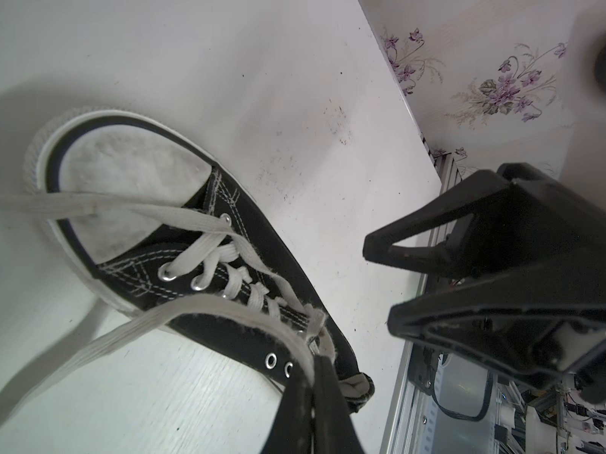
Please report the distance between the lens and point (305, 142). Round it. Relative to the camera, point (305, 142) sits at a depth of 24 centimetres.
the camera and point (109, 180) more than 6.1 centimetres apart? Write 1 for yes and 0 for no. 1
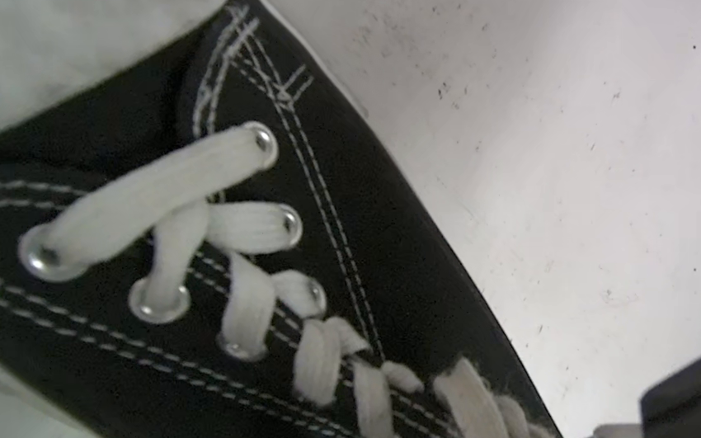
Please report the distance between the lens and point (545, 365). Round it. Relative to the camera, point (545, 365) sits at a depth of 18 centimetres.
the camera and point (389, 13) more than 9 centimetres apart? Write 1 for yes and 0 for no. 1
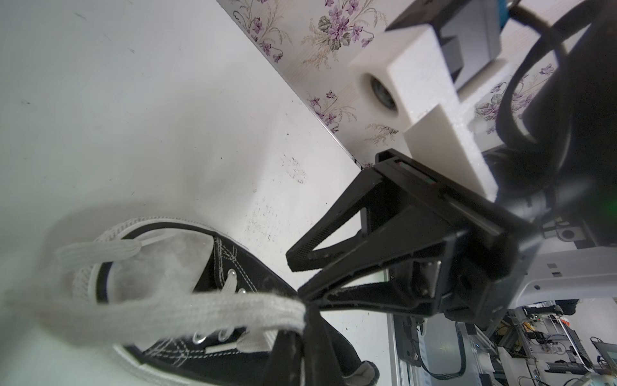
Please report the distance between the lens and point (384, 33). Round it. Relative to the camera, point (384, 33) sits at a depth of 10 centimetres.
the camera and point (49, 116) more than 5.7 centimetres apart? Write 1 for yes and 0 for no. 1
